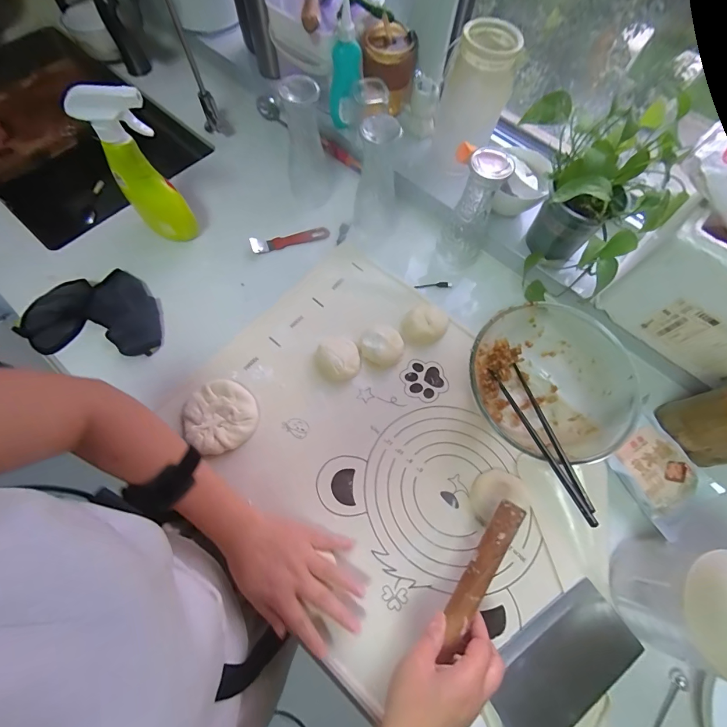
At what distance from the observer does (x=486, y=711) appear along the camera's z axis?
0.364 meters

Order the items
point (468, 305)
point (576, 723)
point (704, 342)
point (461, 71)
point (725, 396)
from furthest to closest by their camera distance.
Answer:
point (468, 305) > point (461, 71) > point (704, 342) > point (725, 396) > point (576, 723)

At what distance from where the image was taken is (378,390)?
0.500m

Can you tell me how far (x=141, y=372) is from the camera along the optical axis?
19.77 inches

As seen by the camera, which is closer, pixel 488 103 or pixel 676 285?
pixel 676 285

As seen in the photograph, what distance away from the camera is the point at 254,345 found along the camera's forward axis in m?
0.520

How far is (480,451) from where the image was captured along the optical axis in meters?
0.474

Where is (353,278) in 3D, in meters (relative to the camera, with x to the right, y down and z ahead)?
(-0.019, -0.139, 0.567)

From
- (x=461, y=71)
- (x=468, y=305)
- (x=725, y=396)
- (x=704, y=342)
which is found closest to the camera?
(x=725, y=396)

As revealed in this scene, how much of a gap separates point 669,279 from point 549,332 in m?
0.143

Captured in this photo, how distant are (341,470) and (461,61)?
23.25 inches

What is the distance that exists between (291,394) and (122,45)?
82.5cm

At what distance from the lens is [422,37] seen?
58.2 centimetres

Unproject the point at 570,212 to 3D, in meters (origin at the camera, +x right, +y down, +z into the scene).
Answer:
(0.289, -0.211, 0.482)

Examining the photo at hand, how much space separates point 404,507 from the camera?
0.442m

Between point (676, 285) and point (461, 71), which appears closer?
point (676, 285)

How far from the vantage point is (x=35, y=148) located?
722mm

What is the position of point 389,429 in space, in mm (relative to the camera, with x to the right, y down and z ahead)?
(35, 94, 480)

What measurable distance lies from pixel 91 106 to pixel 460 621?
70.4 cm

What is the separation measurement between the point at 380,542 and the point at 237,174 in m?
0.658

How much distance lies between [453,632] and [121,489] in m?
0.359

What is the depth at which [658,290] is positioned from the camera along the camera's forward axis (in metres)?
0.442
